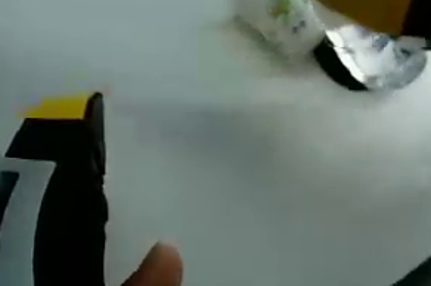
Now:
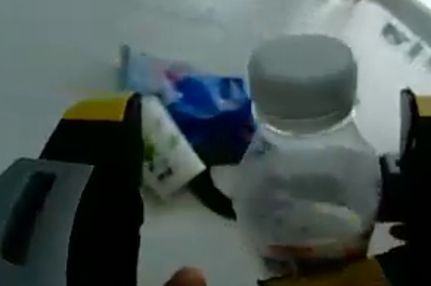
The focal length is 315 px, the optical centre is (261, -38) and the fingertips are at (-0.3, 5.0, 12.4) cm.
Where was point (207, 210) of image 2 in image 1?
[327, 76]
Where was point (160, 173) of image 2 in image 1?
[293, 26]
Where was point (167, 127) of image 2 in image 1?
out of view
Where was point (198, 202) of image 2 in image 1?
[319, 68]
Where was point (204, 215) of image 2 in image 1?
[324, 81]
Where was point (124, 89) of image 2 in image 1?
out of view
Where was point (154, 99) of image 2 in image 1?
out of view
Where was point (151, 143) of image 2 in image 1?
out of view
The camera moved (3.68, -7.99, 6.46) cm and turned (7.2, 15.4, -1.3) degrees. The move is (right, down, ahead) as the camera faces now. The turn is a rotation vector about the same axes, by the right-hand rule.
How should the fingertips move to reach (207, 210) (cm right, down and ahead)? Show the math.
In image 1: (327, 76)
Lens distortion: too large to triangulate
Estimated depth ≈ 22.8 cm
Right of the camera ≈ -5.1 cm
Down from the camera ≈ 23.7 cm
Offset = (right, down, depth) − fingertips = (-5.1, 23.7, 22.8) − (-0.3, 5.0, 12.4) = (-4.8, 18.7, 10.4) cm
If I closed now, would that point be between the fingertips? no
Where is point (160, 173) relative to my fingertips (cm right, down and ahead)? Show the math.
In image 1: (293, 26)
Lens distortion: too large to triangulate
Estimated depth ≈ 20.5 cm
Right of the camera ≈ -8.3 cm
Down from the camera ≈ 17.3 cm
Offset = (right, down, depth) − fingertips = (-8.3, 17.3, 20.5) − (-0.3, 5.0, 12.4) = (-8.0, 12.3, 8.1) cm
If I closed now, would that point be between the fingertips? no
